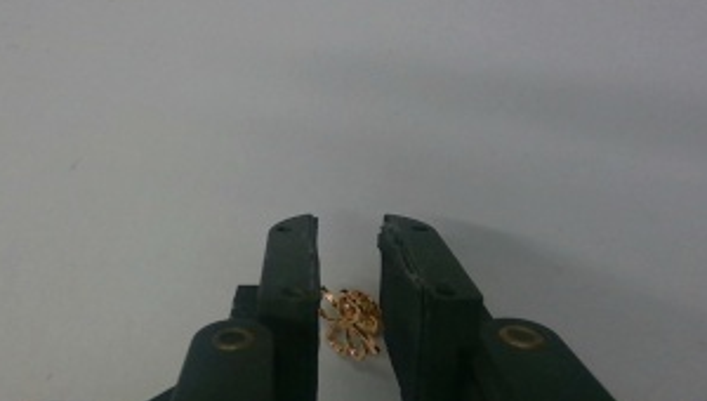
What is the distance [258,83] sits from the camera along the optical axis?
153 millimetres

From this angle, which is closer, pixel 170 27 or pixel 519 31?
pixel 519 31

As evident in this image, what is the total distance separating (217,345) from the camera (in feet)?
0.220

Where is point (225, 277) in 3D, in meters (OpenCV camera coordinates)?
(-0.035, 0.021, 0.134)

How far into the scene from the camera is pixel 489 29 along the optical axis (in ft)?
0.470

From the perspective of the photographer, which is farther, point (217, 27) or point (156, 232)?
point (217, 27)

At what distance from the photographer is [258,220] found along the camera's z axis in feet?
0.453

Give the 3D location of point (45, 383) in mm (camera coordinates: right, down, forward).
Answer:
(-87, 51, 134)

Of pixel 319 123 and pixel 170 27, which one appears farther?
pixel 170 27

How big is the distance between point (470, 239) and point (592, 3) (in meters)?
0.070

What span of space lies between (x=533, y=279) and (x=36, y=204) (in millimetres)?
148

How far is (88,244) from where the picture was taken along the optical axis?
146mm

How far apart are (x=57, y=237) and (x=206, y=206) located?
0.167 ft

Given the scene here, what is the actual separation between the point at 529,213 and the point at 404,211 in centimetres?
2.9

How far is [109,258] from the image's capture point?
0.470ft

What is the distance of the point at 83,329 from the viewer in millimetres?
137

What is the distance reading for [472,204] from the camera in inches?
5.03

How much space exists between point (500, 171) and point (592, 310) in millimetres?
38

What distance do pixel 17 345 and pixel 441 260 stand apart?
130 millimetres

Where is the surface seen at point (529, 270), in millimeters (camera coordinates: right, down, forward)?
(39, 16, 120)

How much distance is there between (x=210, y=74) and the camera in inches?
6.22
